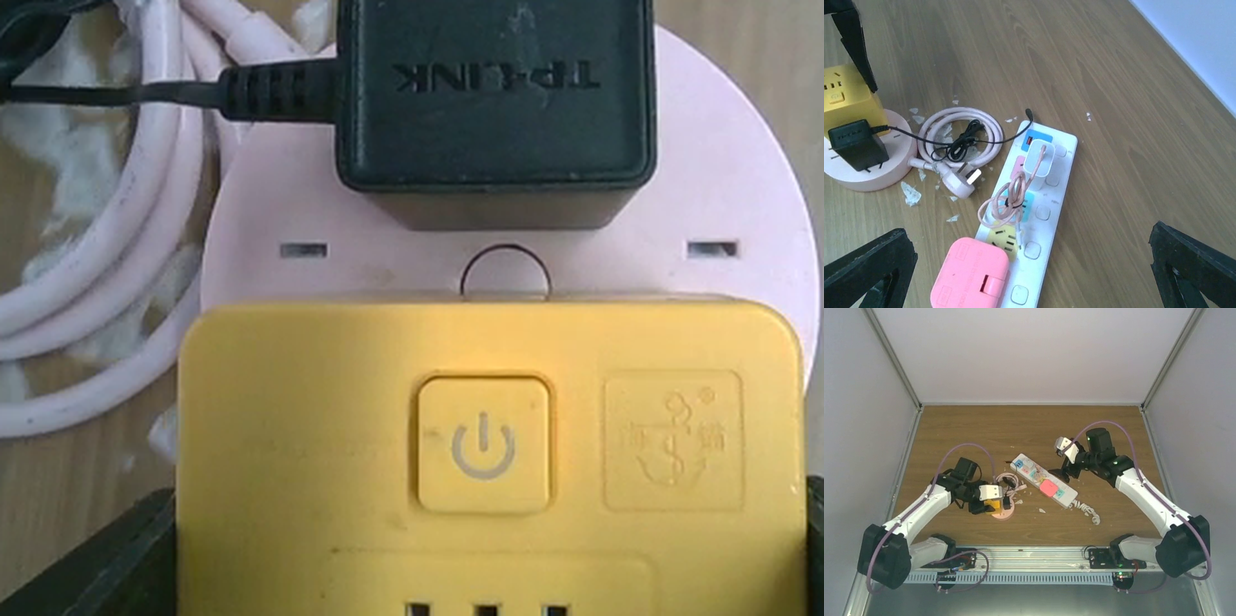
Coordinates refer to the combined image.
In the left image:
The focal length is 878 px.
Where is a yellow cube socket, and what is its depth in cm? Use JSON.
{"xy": [496, 527], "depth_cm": 7.9}
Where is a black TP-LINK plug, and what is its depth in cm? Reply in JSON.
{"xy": [496, 94], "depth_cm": 9.3}
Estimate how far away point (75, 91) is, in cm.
17.3
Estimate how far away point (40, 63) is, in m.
0.18
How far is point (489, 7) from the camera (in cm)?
9.4
